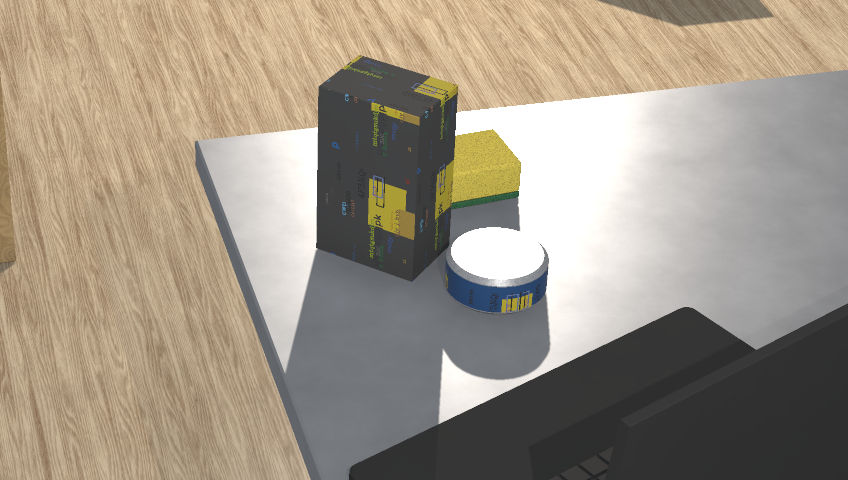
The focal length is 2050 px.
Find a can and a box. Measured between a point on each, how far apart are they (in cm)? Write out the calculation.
Can: at (496, 270), depth ≈ 166.3 cm
Box: at (385, 166), depth ≈ 165.9 cm
Difference in the image plane ≈ 12.3 cm
Depth difference = 166.3 - 165.9 = 0.4 cm
Distance = √(difference in the image plane² + depth difference²) = √(12.3² + 0.4²) = 12.3 cm
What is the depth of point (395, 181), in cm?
166.1
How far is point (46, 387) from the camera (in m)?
2.858
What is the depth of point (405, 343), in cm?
163.3
